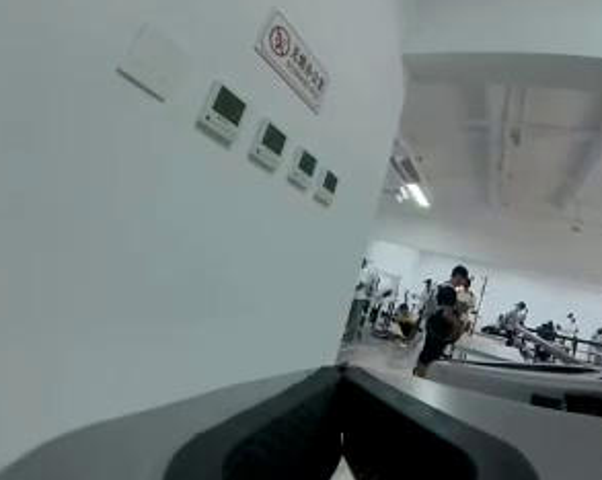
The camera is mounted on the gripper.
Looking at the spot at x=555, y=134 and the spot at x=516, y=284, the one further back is the spot at x=516, y=284.
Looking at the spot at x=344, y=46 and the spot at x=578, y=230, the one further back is the spot at x=578, y=230.
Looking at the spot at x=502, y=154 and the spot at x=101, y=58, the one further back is the spot at x=502, y=154.
